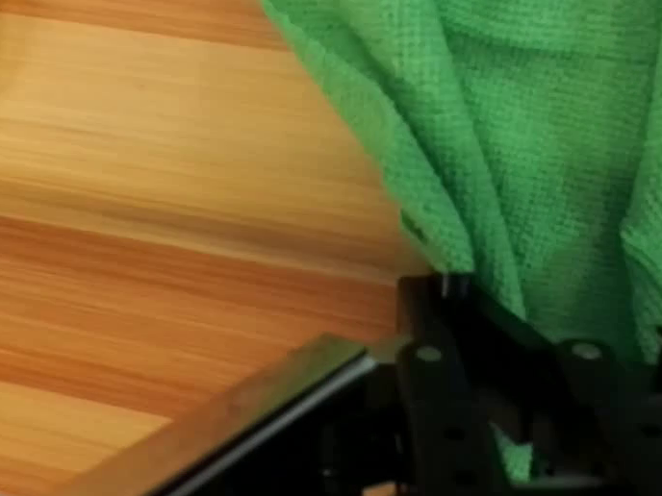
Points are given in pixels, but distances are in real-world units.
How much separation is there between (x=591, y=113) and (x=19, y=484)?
22.8 cm

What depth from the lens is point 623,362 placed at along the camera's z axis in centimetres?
12.5

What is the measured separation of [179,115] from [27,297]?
0.272 feet

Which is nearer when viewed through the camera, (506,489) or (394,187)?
(506,489)

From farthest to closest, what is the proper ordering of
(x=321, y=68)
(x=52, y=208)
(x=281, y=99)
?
(x=52, y=208) → (x=281, y=99) → (x=321, y=68)

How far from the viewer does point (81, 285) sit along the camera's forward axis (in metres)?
0.22

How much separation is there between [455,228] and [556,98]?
1.64 inches

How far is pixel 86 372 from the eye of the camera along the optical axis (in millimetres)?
233

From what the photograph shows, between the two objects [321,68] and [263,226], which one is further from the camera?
[263,226]

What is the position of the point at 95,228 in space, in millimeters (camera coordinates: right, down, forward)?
(-71, -6, 213)

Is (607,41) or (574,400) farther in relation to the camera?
(607,41)

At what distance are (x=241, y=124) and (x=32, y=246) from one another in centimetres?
8.1

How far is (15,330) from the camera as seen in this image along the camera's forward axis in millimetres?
232

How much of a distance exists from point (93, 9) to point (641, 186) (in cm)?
14.7

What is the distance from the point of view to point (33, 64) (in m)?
0.20

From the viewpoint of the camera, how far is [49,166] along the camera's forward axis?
209 mm

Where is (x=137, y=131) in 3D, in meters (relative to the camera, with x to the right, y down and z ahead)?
(-0.055, -0.033, 0.200)

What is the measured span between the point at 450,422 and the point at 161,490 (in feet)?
0.13

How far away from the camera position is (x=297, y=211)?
19.8 centimetres

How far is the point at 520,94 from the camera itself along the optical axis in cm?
17.1

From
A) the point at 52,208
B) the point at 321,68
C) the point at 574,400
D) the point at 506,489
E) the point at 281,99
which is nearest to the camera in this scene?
the point at 506,489

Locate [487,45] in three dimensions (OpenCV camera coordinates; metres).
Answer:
(0.037, -0.048, 0.168)

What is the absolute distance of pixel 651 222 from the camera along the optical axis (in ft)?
0.53
